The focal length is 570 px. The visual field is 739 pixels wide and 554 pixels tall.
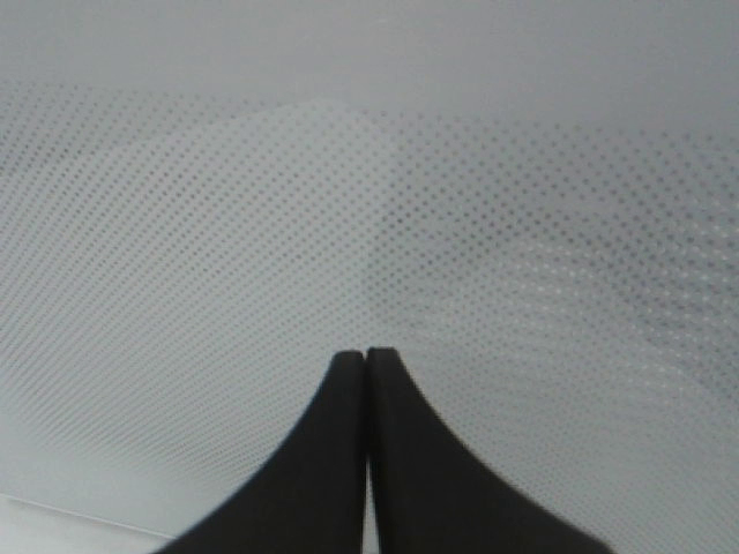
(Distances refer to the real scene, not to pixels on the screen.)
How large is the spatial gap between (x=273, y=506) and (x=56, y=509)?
258 mm

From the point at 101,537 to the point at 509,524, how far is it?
257 mm

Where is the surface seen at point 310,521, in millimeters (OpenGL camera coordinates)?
(-6, -30, -64)

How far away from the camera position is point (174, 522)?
260 millimetres

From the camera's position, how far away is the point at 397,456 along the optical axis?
0.258ft

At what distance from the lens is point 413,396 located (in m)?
0.10

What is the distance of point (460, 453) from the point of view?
0.08 meters

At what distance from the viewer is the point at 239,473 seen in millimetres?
264

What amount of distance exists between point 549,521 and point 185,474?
246 millimetres

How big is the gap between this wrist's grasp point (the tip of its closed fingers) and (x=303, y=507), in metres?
0.05

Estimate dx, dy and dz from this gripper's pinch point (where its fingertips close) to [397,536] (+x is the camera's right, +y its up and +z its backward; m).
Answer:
(0.003, 0.002, 0.061)

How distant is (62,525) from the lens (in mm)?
262

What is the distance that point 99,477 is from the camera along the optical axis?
0.27m

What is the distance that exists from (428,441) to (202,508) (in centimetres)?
22.2

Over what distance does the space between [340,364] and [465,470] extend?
40 millimetres

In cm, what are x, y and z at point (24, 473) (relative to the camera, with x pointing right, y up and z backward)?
(-15.9, -10.3, -26.7)

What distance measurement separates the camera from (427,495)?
0.07m

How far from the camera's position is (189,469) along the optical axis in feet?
0.89

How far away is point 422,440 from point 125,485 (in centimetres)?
24.3

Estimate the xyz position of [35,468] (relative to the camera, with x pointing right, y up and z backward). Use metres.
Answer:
(-0.153, -0.100, -0.265)
